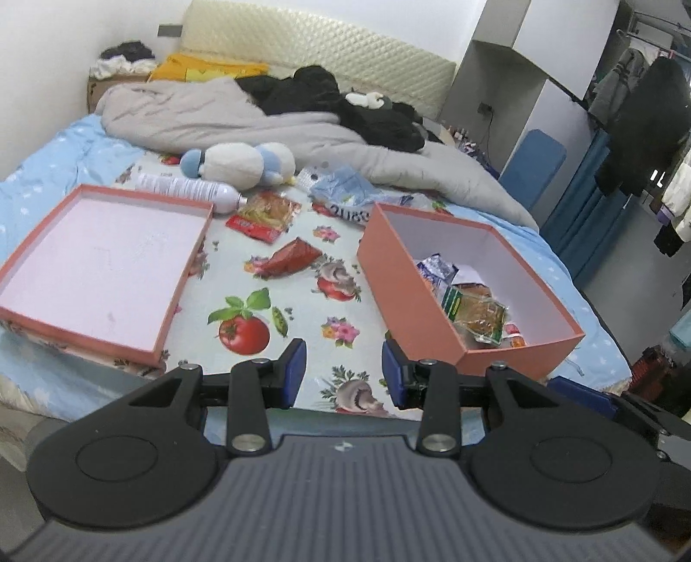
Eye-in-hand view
How distant is the orange box located at (414, 285) from the white bottle located at (185, 189)?
Options: 0.797m | 0.454m
Answer: 0.454m
How distant is the plush toy located at (242, 164) from the box lid located at (99, 259)?
Options: 0.333m | 0.153m
Answer: 0.333m
How distant is the yellow-red packet located at (265, 214) from the bed located at (276, 311)?
Options: 0.550m | 0.263m
Answer: 0.263m
the red packet located at (293, 257), width
Options: 0.025m | 0.048m
Answer: 0.048m
